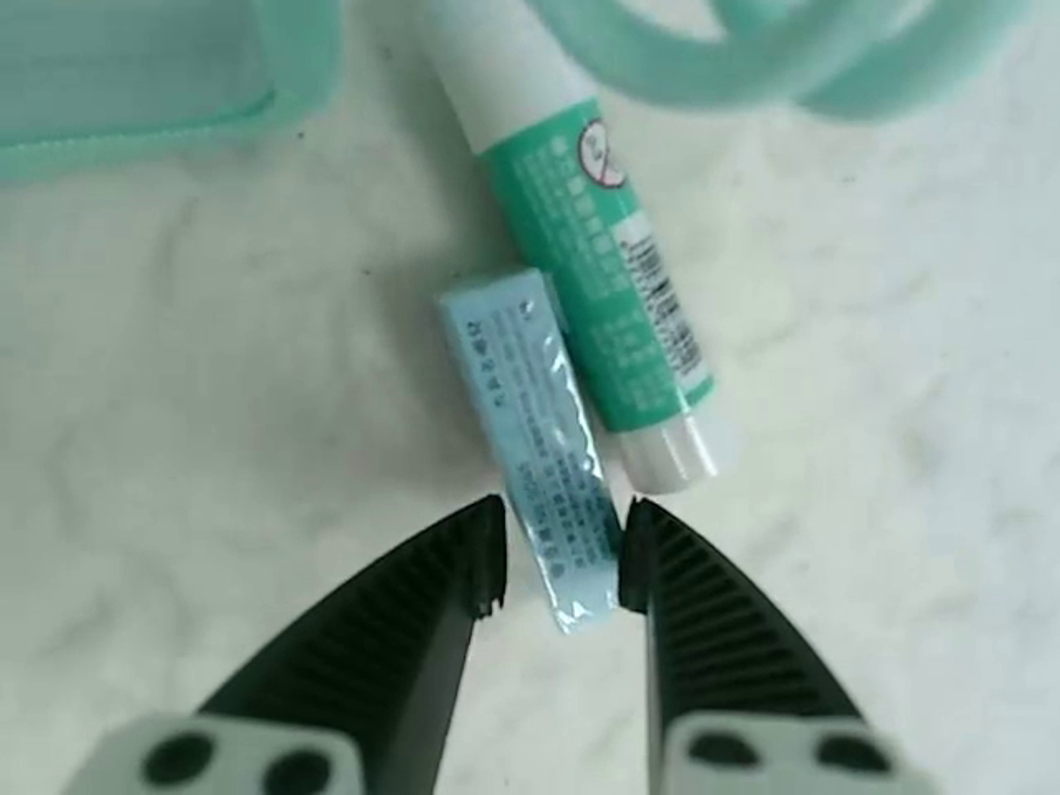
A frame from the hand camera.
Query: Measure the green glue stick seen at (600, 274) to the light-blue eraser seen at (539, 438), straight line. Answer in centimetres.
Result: ~3.0 cm
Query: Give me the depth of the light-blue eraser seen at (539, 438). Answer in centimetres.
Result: ~12.8 cm
